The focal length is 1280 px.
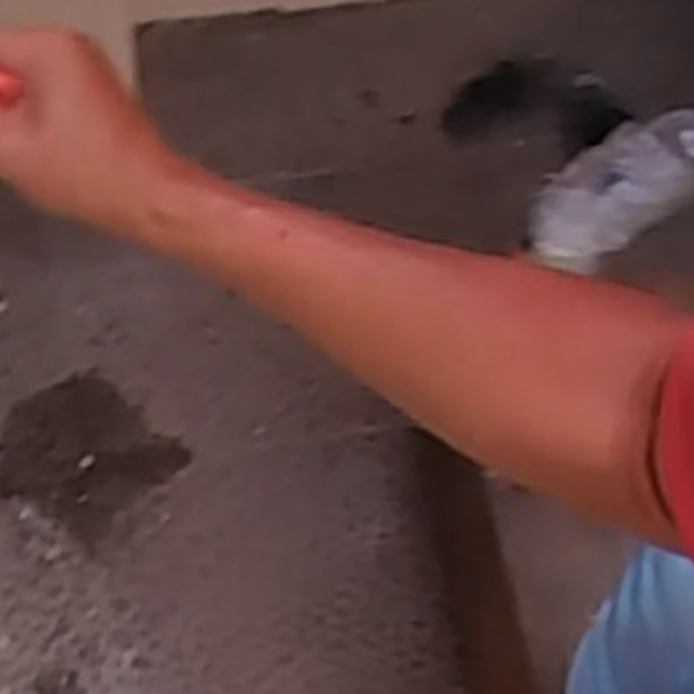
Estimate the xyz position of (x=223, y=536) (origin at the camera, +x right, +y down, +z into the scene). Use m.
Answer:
(-0.156, 0.240, 1.611)

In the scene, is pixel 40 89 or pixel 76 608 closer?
pixel 40 89

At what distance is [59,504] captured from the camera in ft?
5.275

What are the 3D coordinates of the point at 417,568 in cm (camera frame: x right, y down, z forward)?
(8.6, 27.2, 158.8)

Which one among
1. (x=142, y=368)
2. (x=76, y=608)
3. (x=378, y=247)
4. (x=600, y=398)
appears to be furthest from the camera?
(x=142, y=368)

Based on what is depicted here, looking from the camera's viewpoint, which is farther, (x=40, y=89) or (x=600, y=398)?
(x=40, y=89)

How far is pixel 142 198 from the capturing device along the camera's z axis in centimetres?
54.5

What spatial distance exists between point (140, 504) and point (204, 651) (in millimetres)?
221

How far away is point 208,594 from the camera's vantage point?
1.559m

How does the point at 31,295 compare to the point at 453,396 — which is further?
the point at 31,295

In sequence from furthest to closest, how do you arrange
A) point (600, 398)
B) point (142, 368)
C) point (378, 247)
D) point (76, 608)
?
point (142, 368) → point (76, 608) → point (378, 247) → point (600, 398)

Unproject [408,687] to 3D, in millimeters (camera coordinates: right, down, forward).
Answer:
(70, 395, 1496)

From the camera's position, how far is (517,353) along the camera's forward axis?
504 mm

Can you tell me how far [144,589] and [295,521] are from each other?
21.0cm

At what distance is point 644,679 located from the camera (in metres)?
0.989

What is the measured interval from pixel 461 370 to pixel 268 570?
43.95 inches

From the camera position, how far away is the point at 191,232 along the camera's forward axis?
0.547 metres

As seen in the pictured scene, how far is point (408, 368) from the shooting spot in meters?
0.527

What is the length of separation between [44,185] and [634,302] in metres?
0.254

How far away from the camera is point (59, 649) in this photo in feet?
4.921

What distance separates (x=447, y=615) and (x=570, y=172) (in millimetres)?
586

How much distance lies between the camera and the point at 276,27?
2.265m

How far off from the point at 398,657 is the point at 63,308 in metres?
0.693
